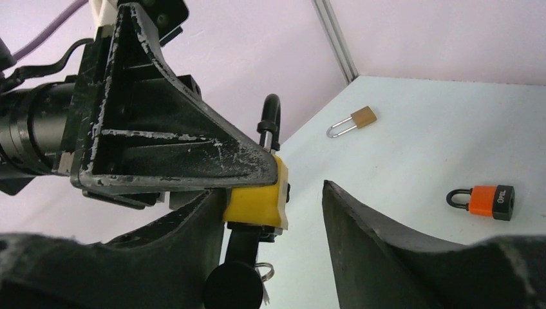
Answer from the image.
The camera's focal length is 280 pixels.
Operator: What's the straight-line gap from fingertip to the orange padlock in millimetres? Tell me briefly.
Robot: The orange padlock is 339 mm away.
